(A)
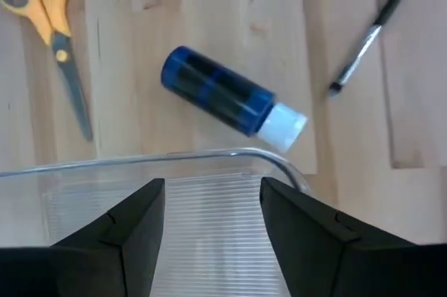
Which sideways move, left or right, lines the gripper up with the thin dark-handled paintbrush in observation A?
right
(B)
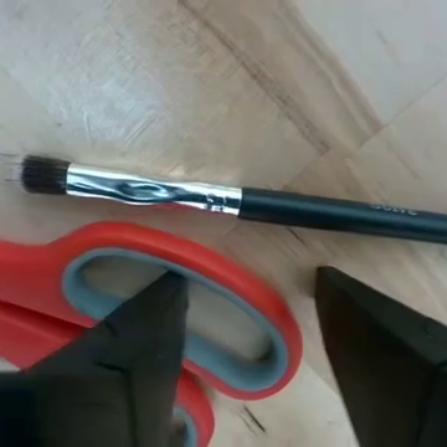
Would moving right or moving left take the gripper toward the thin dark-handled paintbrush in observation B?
right
